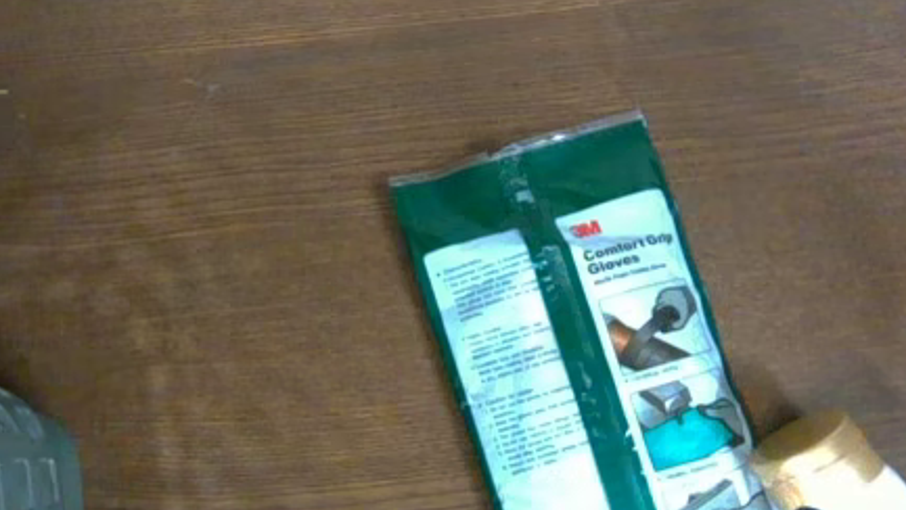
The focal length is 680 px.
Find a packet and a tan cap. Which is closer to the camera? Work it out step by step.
Packet: at (568, 304), depth: about 33.9 cm
Tan cap: at (819, 458), depth: about 29.4 cm
Comparison: 29.4 < 33.9
Closer: tan cap
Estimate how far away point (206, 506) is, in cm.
35.3
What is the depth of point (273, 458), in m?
0.354
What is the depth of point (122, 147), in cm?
38.5
